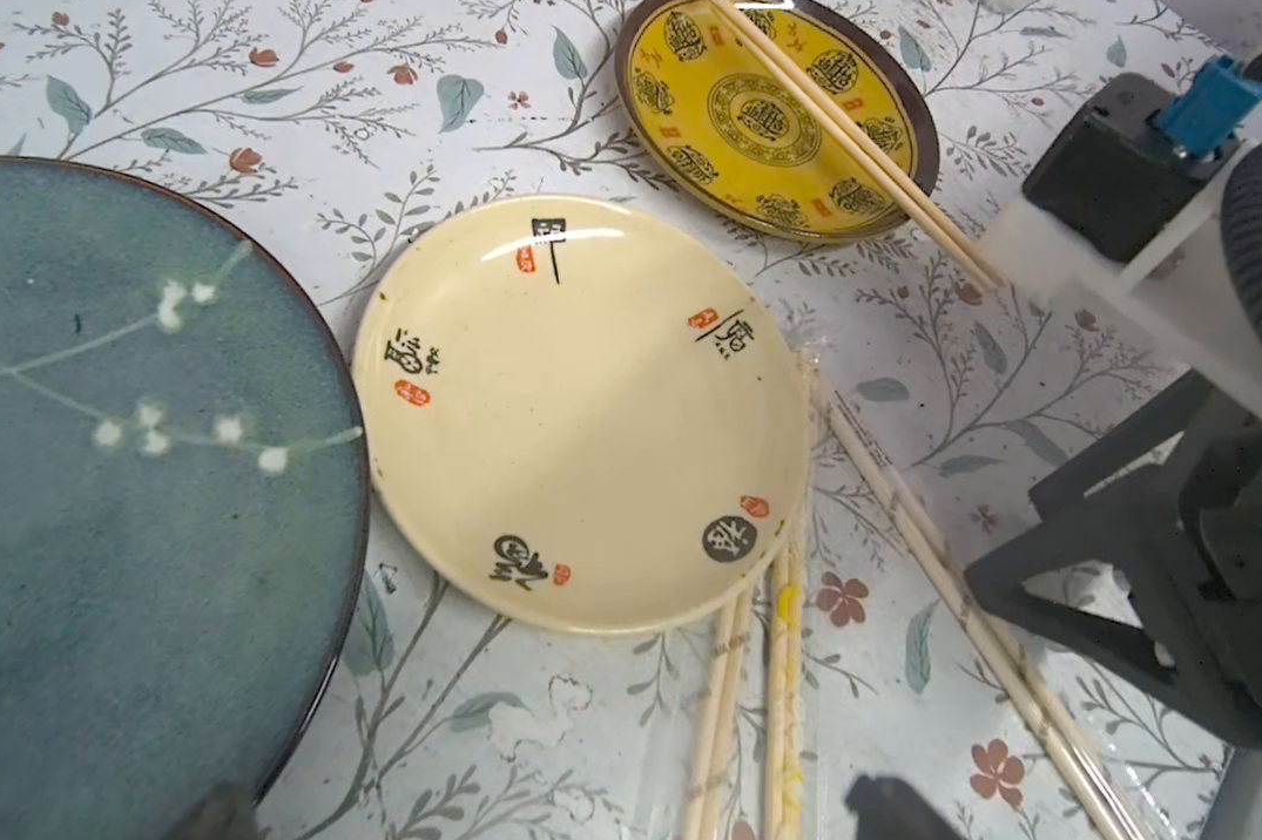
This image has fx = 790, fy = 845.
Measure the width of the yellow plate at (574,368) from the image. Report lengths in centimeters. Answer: About 15 cm across.
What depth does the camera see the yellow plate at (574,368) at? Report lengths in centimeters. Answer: 27 cm.
